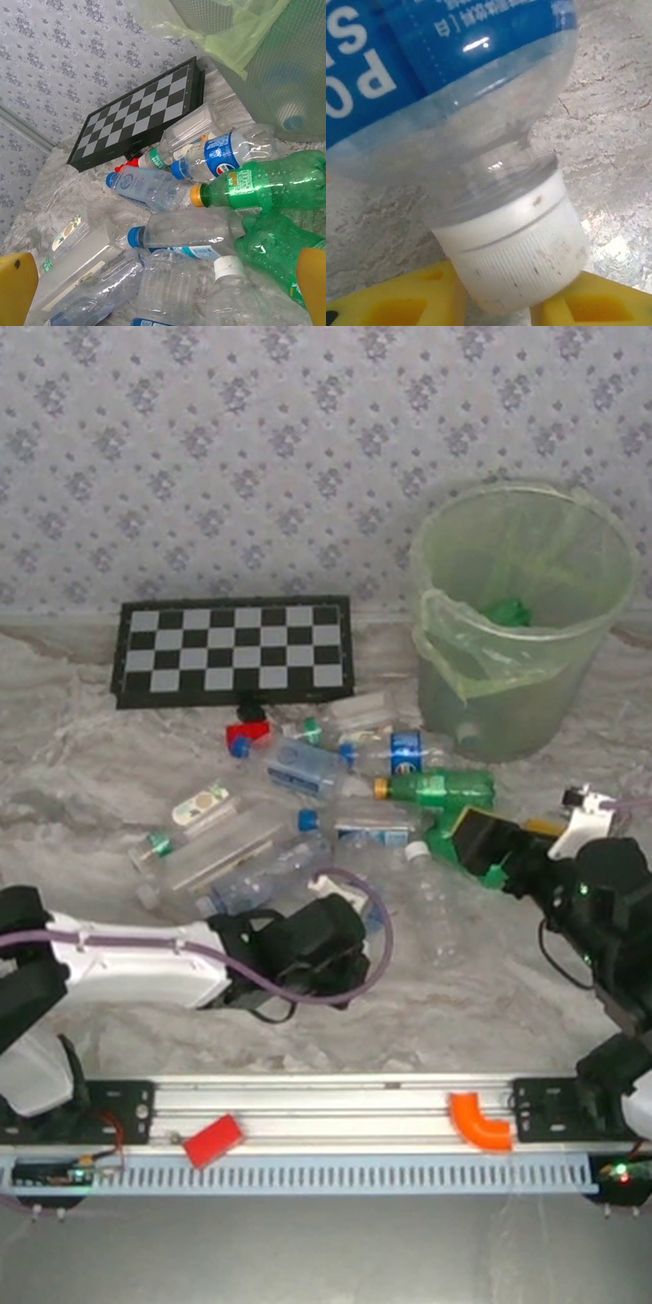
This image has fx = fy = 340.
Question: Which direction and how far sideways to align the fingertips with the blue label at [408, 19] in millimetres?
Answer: left by 13 millimeters

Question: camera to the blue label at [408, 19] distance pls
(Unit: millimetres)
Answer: 50 millimeters

